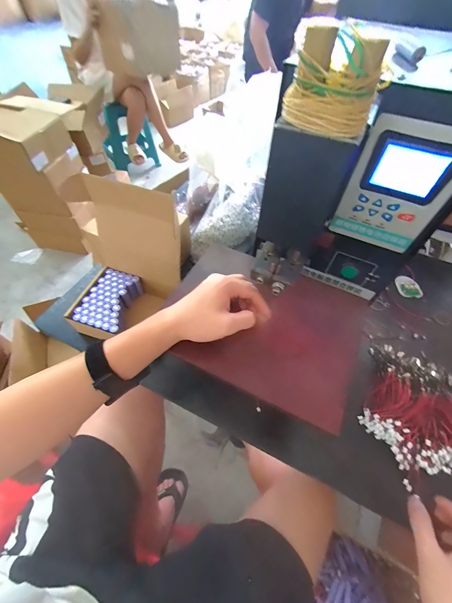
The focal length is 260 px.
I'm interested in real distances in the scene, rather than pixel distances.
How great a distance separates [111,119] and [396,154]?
2.027m

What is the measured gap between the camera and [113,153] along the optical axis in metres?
2.015

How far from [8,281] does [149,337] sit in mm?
1471

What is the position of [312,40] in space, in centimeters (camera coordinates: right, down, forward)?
(5.5, -16.7, 16.4)

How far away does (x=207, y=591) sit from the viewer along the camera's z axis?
382 millimetres

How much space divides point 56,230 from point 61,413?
4.834 feet

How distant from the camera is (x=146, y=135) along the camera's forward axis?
1938 mm

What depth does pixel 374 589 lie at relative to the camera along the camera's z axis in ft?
2.061

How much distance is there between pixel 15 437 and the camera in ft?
0.832

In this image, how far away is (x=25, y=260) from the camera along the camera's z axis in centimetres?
143.2

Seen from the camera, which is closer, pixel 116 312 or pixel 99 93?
pixel 116 312

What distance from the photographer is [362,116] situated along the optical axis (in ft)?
0.613

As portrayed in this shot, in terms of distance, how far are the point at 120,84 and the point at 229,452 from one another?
2.133 m

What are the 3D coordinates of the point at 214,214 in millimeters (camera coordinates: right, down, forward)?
(-22, -171, 501)

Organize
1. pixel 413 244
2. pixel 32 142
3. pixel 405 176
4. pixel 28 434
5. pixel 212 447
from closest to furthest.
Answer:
1. pixel 28 434
2. pixel 405 176
3. pixel 413 244
4. pixel 212 447
5. pixel 32 142

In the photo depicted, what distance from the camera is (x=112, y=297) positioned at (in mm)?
482

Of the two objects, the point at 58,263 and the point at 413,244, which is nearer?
the point at 413,244

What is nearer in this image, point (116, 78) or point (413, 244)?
point (413, 244)

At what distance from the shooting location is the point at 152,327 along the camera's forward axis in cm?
30.5

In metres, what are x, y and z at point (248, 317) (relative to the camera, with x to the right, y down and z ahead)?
(0.027, 0.019, 0.314)

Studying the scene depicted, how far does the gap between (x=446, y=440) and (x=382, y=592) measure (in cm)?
56.5

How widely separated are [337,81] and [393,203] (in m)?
0.198

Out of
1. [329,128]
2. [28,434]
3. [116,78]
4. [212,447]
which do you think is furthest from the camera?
[116,78]
